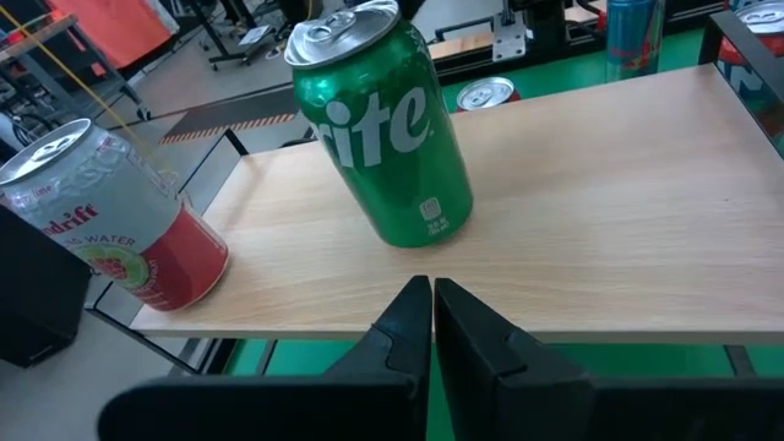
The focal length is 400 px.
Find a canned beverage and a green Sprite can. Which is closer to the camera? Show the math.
Canned beverage: pixel (82, 188), depth ≈ 20.3 cm
Green Sprite can: pixel (358, 55), depth ≈ 16.2 cm
Depths: 16.2 < 20.3
Closer to the camera: green Sprite can
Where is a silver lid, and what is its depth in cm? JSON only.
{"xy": [333, 37], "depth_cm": 16.6}
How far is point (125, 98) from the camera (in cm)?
397.5
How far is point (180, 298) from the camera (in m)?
0.26
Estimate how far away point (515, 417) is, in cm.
5.2
